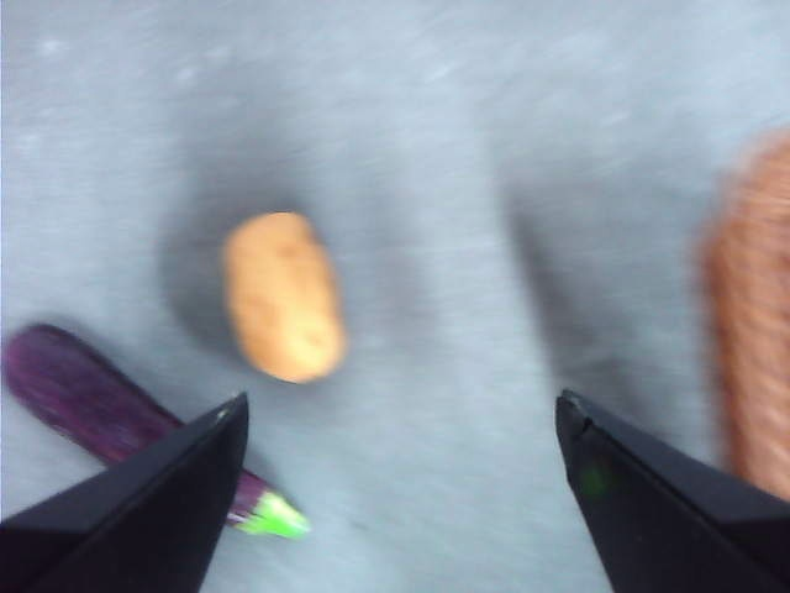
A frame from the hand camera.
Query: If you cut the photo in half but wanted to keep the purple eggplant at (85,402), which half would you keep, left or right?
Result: Left
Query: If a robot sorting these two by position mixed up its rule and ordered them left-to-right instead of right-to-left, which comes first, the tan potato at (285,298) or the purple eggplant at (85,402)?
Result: The purple eggplant
